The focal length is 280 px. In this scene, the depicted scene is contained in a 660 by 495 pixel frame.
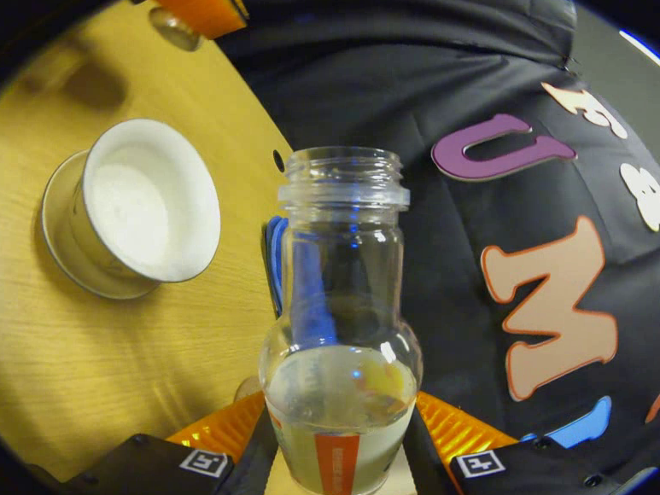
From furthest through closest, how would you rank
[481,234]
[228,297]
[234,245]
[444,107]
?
[444,107], [481,234], [234,245], [228,297]

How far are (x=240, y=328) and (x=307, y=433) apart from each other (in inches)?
8.01

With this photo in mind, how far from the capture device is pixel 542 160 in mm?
470

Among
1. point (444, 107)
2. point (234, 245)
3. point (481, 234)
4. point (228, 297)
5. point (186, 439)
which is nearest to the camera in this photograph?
point (186, 439)

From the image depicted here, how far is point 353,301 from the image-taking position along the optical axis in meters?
0.083

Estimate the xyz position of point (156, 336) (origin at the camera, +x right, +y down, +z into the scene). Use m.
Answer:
(-0.126, 0.068, 0.157)

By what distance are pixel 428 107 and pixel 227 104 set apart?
0.443 metres

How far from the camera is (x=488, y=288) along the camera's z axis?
438 mm

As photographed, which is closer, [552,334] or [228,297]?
[228,297]

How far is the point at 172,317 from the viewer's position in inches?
7.03

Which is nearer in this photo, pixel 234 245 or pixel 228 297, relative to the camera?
pixel 228 297

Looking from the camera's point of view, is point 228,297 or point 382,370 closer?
point 382,370

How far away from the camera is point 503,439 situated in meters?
0.065

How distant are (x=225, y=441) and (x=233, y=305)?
0.199 meters

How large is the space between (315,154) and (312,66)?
0.668m

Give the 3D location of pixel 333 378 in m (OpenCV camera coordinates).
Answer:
(0.001, 0.047, 0.078)

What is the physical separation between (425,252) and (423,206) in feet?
0.358

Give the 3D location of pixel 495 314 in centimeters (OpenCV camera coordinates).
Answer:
(30.3, 13.3, 41.9)

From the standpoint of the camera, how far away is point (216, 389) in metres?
0.186

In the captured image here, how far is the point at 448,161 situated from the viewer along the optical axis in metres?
0.536

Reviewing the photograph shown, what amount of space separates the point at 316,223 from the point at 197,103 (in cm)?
35.9

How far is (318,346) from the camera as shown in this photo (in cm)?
8.2

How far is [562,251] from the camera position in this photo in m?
0.405
